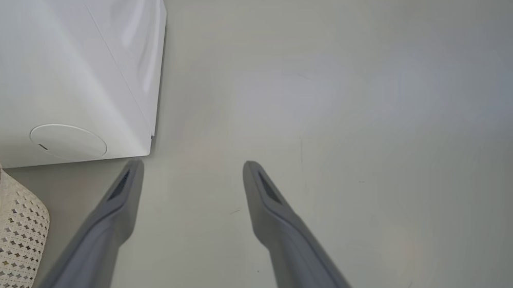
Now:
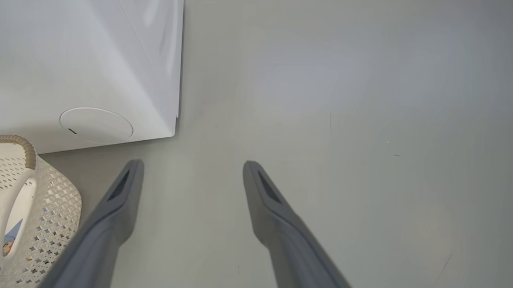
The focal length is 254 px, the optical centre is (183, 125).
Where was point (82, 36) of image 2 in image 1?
[56, 55]
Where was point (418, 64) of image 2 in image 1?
[383, 93]
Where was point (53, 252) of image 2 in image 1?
[14, 275]
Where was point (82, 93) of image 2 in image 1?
[54, 110]
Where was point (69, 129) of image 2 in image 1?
[39, 145]
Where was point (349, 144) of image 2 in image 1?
[317, 169]
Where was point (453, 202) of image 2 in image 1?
[413, 228]
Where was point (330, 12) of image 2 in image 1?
[303, 39]
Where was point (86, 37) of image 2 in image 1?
[59, 56]
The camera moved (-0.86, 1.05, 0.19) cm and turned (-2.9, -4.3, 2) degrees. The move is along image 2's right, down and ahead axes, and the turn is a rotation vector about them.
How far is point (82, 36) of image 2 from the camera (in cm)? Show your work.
Match in image 1: (56, 55)
Lens distortion: small
Without the rotation = (56, 55) rotated by (2.9, 4.3, -2) degrees = (75, 48)
Disparity in y = 48 - 36 = 12 px
Pixels from centre = 48 - 125 = -77 px
Depth = (focal length · move down - pixels from centre · move ahead) / disparity = (254 · 1.05 - (-77) · 0.19) / 12 = (266.7 - (-14.63)) / 12 = 281.33 / 12 = 23.4 cm
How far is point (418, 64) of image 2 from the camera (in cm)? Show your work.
Match in image 1: (383, 93)
Lens distortion: too large to triangulate
Estimated depth ≈ 36.3 cm
